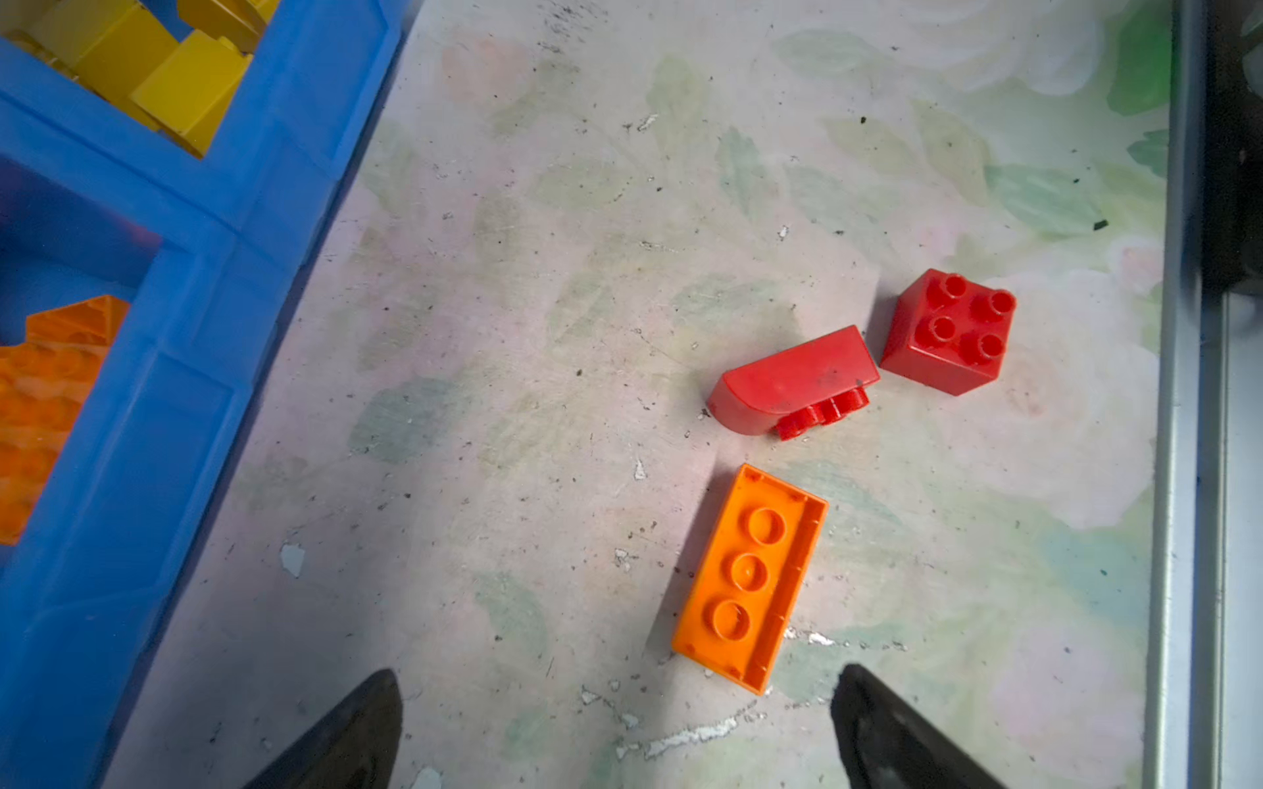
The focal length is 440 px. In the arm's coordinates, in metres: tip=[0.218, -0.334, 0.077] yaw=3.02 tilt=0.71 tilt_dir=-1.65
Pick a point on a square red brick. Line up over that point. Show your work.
Square red brick: pixel (945, 330)
Where the gripper would land: (625, 619)
Error right in the image ≈ 0.114 m
Error up in the image ≈ 0.092 m
Image right, in the arm's axes = (cos(yaw), sin(yaw)) = (cos(3.02), sin(3.02)) = (-0.993, 0.121)
Image up, in the arm's axes = (-sin(yaw), cos(yaw)) = (-0.121, -0.993)
Move = error right × image right + error up × image up = 0.114 × (-0.993, 0.121) + 0.092 × (-0.121, -0.993) = (-0.124, -0.078) m
New position = tip + move = (0.218, -0.334) + (-0.124, -0.078) = (0.094, -0.412) m
Length of the move = √((-0.124)² + (-0.078)²) = 0.146 m
Lined up before moving (within 0.02 m)? 0.146 ≥ 0.02, so no
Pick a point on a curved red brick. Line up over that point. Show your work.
Curved red brick: pixel (794, 382)
Where the gripper would land: (625, 619)
Error right in the image ≈ 0.056 m
Error up in the image ≈ 0.071 m
Image right, in the arm's axes = (cos(yaw), sin(yaw)) = (cos(3.02), sin(3.02)) = (-0.993, 0.121)
Image up, in the arm's axes = (-sin(yaw), cos(yaw)) = (-0.121, -0.993)
Move = error right × image right + error up × image up = 0.056 × (-0.993, 0.121) + 0.071 × (-0.121, -0.993) = (-0.064, -0.064) m
New position = tip + move = (0.218, -0.334) + (-0.064, -0.064) = (0.154, -0.398) m
Length of the move = √((-0.064)² + (-0.064)²) = 0.091 m
Lined up before moving (within 0.02 m)? 0.091 ≥ 0.02, so no
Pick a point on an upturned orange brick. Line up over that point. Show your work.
Upturned orange brick: pixel (748, 580)
Where the gripper would land: (625, 619)
Error right in the image ≈ 0.043 m
Error up in the image ≈ 0.013 m
Image right, in the arm's axes = (cos(yaw), sin(yaw)) = (cos(3.02), sin(3.02)) = (-0.993, 0.121)
Image up, in the arm's axes = (-sin(yaw), cos(yaw)) = (-0.121, -0.993)
Move = error right × image right + error up × image up = 0.043 × (-0.993, 0.121) + 0.013 × (-0.121, -0.993) = (-0.044, -0.008) m
New position = tip + move = (0.218, -0.334) + (-0.044, -0.008) = (0.174, -0.342) m
Length of the move = √((-0.044)² + (-0.008)²) = 0.045 m
Lined up before moving (within 0.02 m)? 0.045 ≥ 0.02, so no
